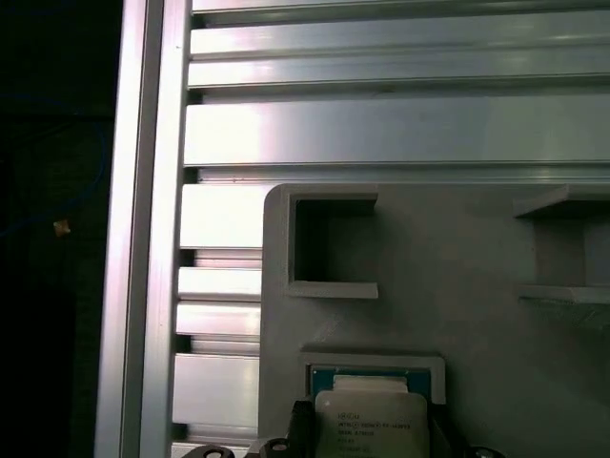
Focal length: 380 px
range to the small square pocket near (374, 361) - 6.1 in
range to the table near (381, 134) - 6.7 in
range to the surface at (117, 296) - 6.7 in
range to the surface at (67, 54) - 45.3 in
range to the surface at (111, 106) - 44.7 in
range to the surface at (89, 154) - 43.8 in
